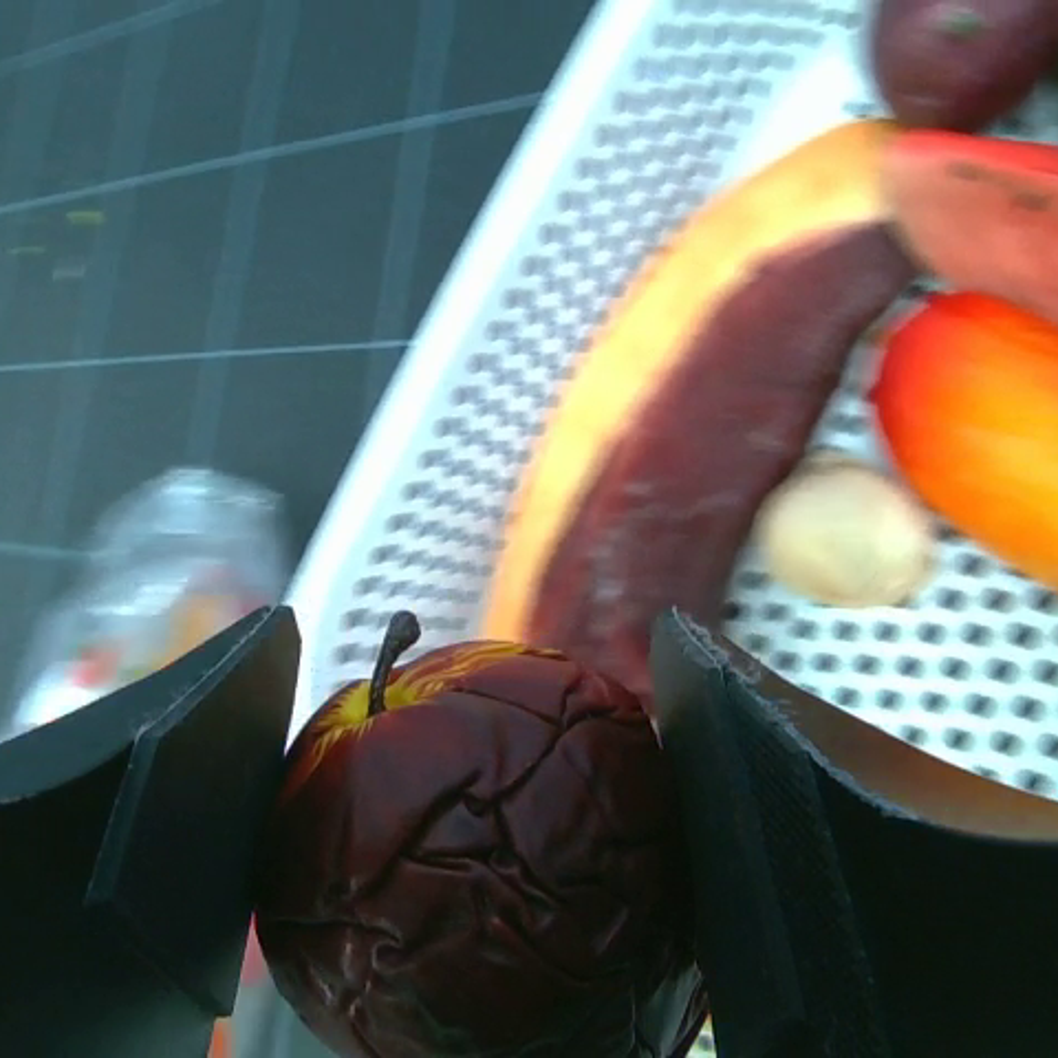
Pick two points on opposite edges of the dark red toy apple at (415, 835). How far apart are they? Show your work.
Real size ≈ 5.5 cm
Edge pixels: (272, 835), (679, 835)
Size in the image = 679 - 272 = 407 px
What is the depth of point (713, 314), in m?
0.28
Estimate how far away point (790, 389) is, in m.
0.27
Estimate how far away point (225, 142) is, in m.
0.46
